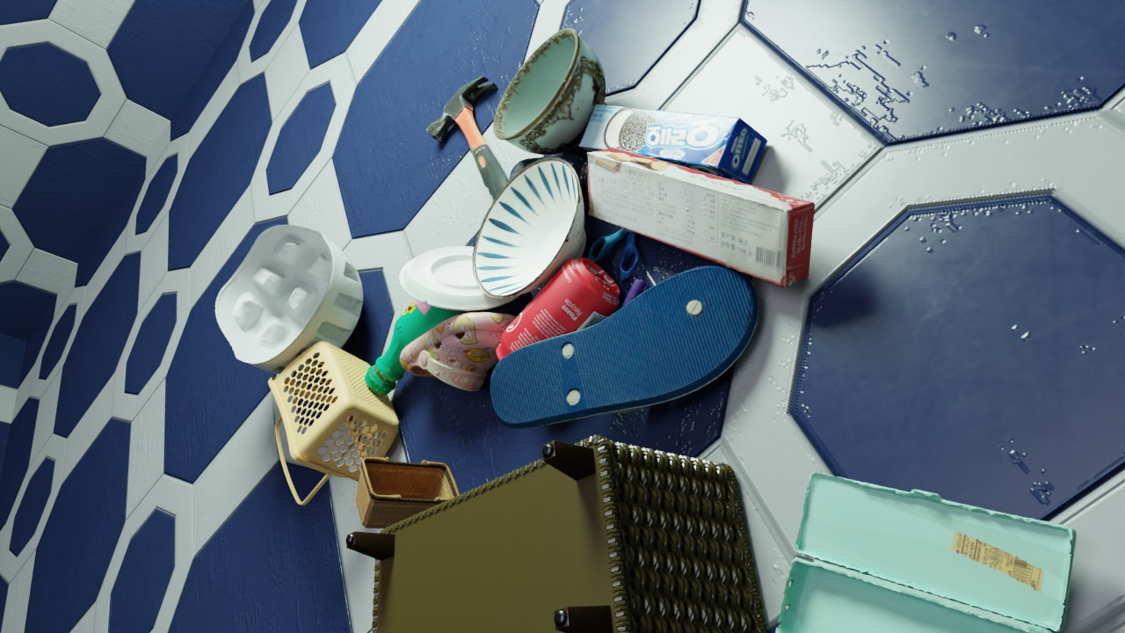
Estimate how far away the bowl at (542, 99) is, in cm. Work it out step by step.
Edge pixels: (573, 28), (501, 139)
True span ≈ 16.4 cm
Span in the image = sqrt((573 - 501)^2 + (139 - 28)^2) = 132 px
Focal length ≈ 810 px
Distance = focal length * true span / span in the image = 810 * 16.4 / 132 = 100.6 cm
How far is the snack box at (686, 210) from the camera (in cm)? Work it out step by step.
Edge pixels: (587, 182), (811, 248)
True span ≈ 23.0 cm
Span in the image = sqrt((811 - 587)^2 + (248 - 182)^2) = 234 px
Distance = focal length * true span / span in the image = 810 * 23.0 / 234 = 79.6 cm
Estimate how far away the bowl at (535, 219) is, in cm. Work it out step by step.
Edge pixels: (531, 164), (530, 291)
True span ≈ 14.9 cm
Span in the image = sqrt((531 - 530)^2 + (291 - 164)^2) = 127 px
Distance = focal length * true span / span in the image = 810 * 14.9 / 127 = 95.0 cm
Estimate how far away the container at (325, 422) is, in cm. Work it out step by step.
Edge pixels: (295, 358), (356, 480)
True span ≈ 18.8 cm
Span in the image = sqrt((356 - 295)^2 + (480 - 358)^2) = 136 px
Distance = focal length * true span / span in the image = 810 * 18.8 / 136 = 112.0 cm
